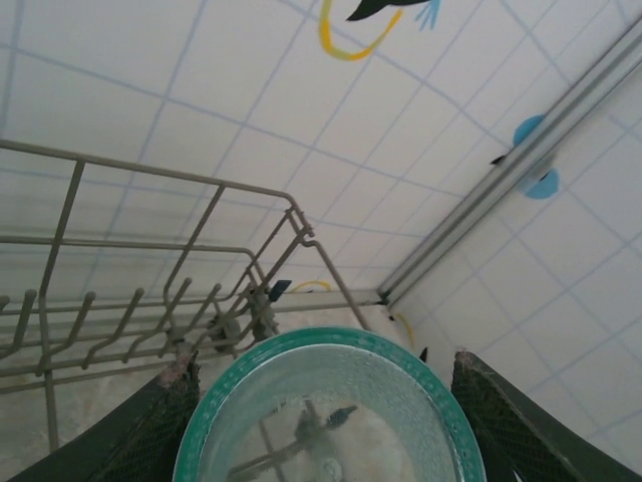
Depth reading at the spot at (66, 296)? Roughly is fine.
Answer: Close to 326 millimeters.
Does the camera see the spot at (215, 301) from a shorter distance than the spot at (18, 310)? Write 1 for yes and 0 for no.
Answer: 0
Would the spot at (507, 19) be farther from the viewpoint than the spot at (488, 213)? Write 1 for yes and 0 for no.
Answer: 0
